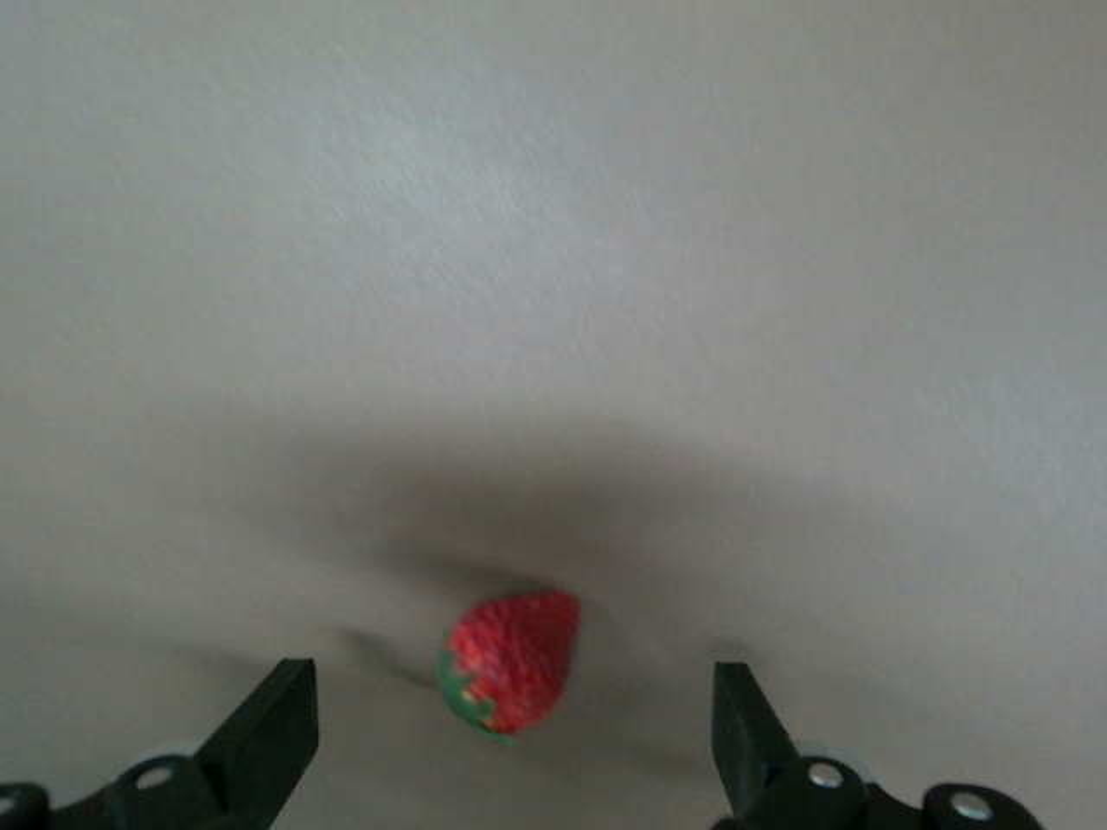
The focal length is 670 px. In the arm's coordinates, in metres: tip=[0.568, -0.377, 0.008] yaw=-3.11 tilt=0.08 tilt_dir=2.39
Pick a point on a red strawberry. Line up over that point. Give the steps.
Red strawberry: at (505, 657)
Where the gripper would land: (516, 675)
Gap right in the picture ≈ -0.003 m
Gap up in the picture ≈ 0.008 m
Picture right, in the arm's axes = (cos(yaw), sin(yaw)) = (cos(-3.11), sin(-3.11)) = (-1.000, -0.032)
Picture up, in the arm's axes = (-sin(yaw), cos(yaw)) = (0.032, -1.000)
Move = gap right · picture right + gap up · picture up = -0.003 · (-1.000, -0.032) + 0.008 · (0.032, -1.000) = (0.003, -0.008) m
Target = tip + move = (0.568, -0.377) + (0.003, -0.008) = (0.571, -0.385) m
Length of the move = √(0.003² + (-0.008)²) = 0.009 m
Lined up before moving (within 0.02 m)? 0.009 < 0.02, so yes
